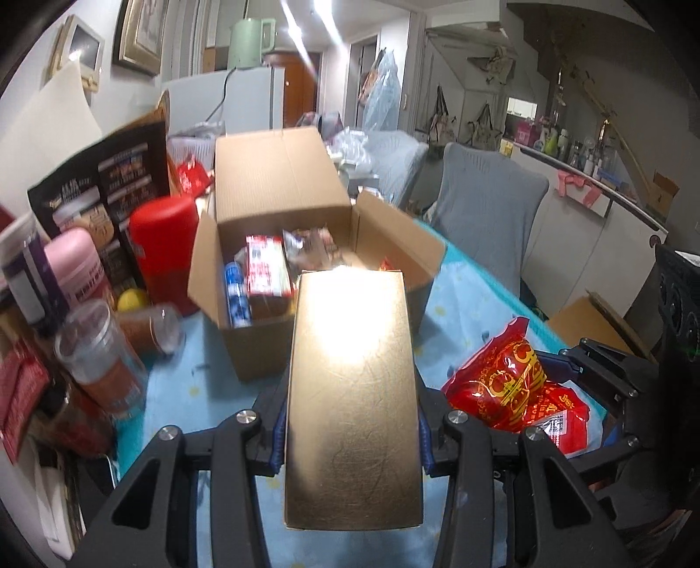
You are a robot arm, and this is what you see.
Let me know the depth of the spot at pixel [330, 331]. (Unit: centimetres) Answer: 9.8 centimetres
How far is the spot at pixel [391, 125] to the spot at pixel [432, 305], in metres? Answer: 2.015 metres
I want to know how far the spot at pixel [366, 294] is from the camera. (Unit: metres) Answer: 0.105 metres
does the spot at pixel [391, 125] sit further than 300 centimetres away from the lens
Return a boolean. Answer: False
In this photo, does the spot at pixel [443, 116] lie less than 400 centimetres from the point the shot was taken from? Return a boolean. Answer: True
